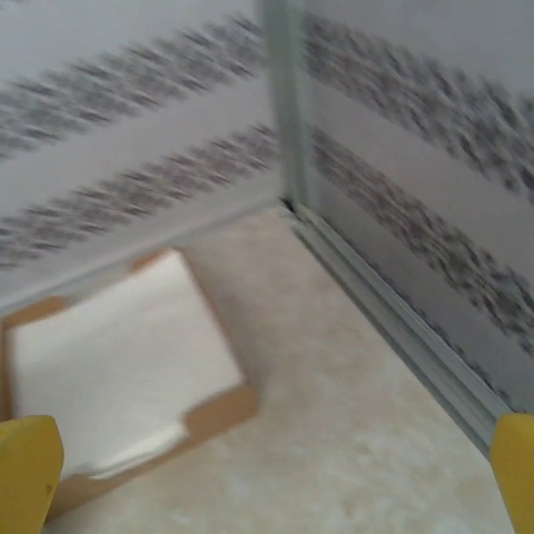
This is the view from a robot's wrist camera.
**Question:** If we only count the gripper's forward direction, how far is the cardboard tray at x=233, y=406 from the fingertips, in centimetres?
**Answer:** about 21.9cm

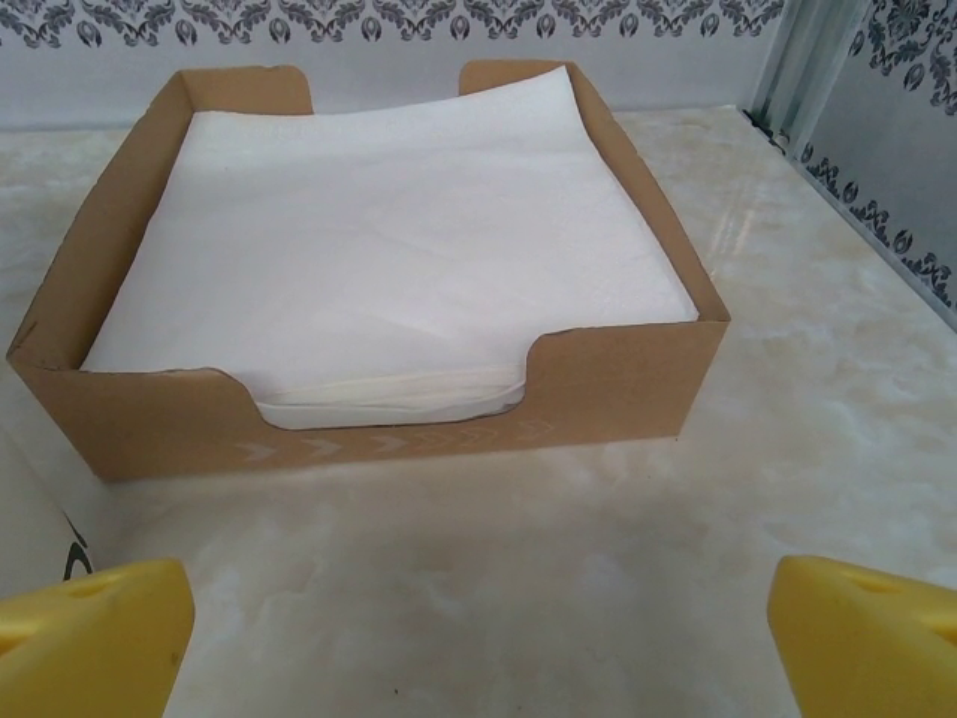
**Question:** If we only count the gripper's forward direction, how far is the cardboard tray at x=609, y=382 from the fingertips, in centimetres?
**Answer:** about 9.7cm

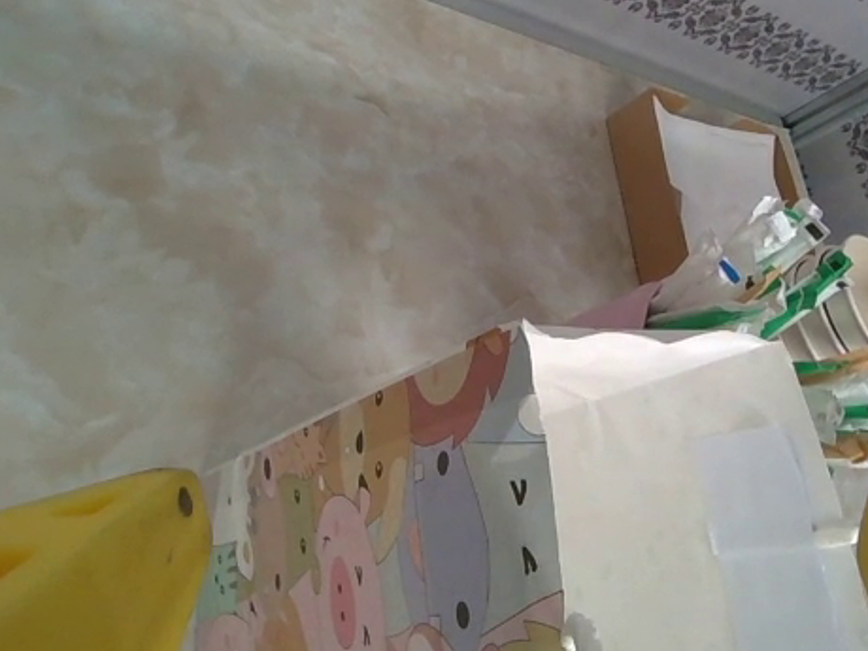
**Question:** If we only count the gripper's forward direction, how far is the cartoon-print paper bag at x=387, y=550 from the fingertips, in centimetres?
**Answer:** about 8.1cm

